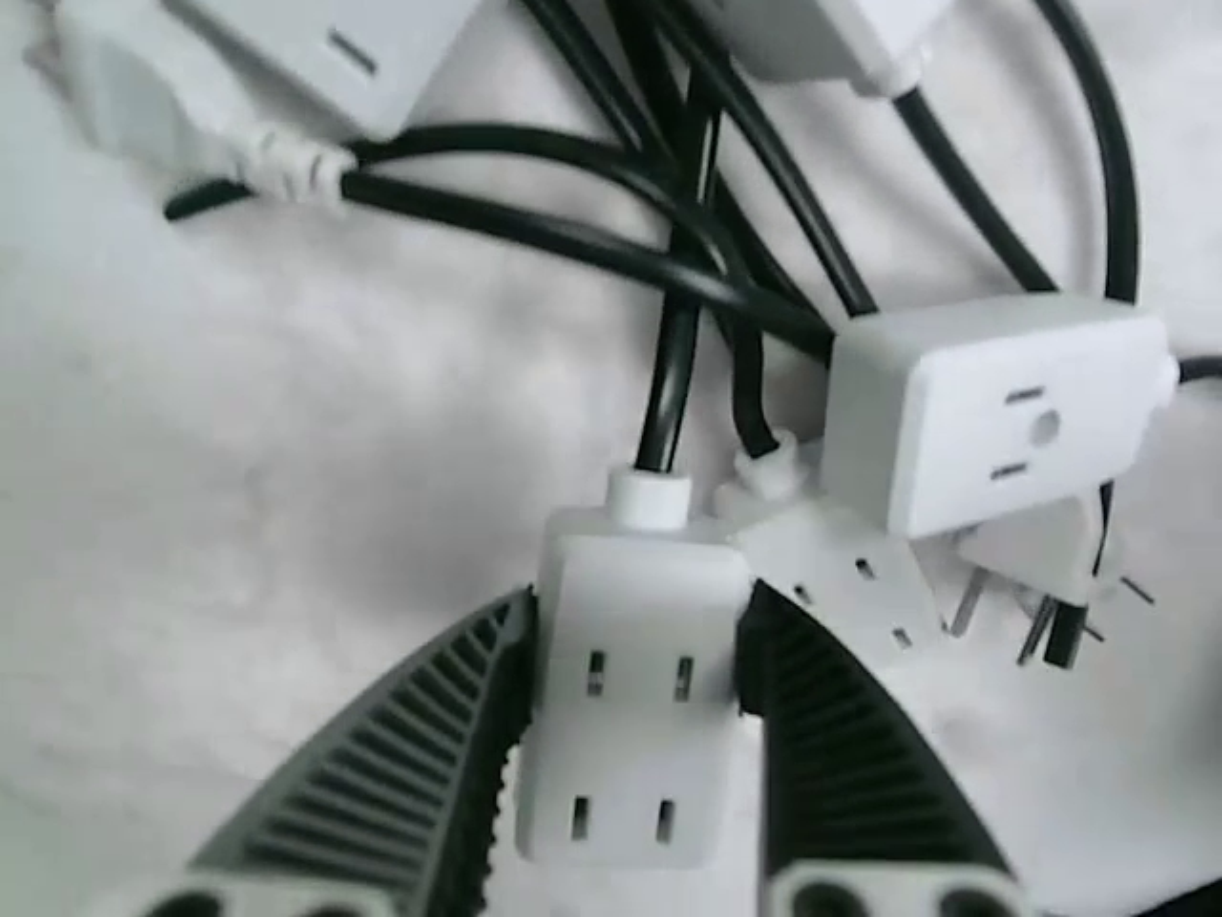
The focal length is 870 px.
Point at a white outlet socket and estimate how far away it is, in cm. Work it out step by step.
Position in the image: (631, 698)
Edges: (614, 868), (655, 473)
Span in the image = √((655 - 614)² + (868 - 473)²) = 397 px
Real span ≈ 5.7 cm
Distance from the camera = focal length · real span / span in the image = 870 · 5.7 / 397 = 12.5 cm
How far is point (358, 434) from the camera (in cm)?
14.4
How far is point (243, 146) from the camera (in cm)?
11.3
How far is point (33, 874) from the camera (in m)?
0.226
